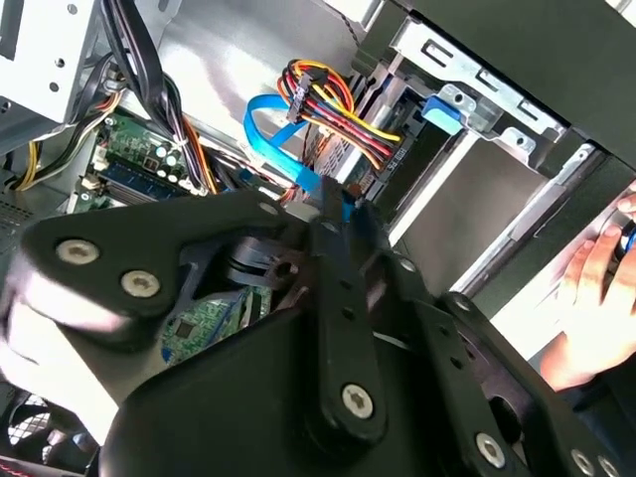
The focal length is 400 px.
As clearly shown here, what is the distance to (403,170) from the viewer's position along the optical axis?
183 mm

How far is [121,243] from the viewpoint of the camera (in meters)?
0.076

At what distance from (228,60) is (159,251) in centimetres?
25.9

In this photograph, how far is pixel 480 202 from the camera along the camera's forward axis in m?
0.245

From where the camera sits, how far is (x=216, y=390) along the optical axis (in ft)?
0.215

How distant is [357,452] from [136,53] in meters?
0.190

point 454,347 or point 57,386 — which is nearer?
point 57,386

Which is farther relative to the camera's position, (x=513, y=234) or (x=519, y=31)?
(x=513, y=234)

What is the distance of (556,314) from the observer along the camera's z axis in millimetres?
437

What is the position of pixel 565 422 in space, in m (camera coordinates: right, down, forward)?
(0.057, 0.043, 0.089)

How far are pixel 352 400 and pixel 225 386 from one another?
0.022 metres

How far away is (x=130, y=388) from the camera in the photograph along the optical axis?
64 millimetres

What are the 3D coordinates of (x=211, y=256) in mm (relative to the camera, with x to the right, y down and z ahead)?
(-27, 5, 99)

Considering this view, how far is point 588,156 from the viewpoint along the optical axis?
6.51 inches

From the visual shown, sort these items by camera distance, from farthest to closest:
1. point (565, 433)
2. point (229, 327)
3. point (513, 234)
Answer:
point (229, 327) > point (513, 234) > point (565, 433)

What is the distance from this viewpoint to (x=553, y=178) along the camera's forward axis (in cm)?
16.9

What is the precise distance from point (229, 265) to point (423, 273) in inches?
7.65

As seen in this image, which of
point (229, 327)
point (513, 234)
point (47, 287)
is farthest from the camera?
point (229, 327)

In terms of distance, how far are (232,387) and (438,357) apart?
0.045 m

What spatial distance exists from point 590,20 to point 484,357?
0.399 feet

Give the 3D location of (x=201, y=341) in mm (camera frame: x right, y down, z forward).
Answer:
(-123, 113, 419)

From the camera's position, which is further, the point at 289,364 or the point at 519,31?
the point at 519,31

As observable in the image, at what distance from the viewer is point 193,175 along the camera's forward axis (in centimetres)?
27.3
